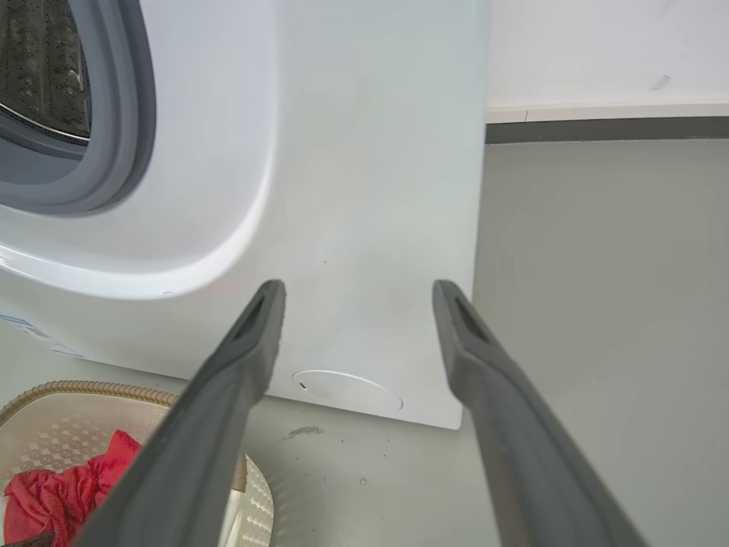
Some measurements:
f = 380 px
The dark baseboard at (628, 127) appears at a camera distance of 69.6 centimetres.
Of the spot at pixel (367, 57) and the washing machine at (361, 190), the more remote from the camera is the washing machine at (361, 190).
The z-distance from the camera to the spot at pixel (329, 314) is 26.7 centimetres.
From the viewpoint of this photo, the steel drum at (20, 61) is 35.0 centimetres away.
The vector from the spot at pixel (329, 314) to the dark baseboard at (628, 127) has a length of 73.8 centimetres.
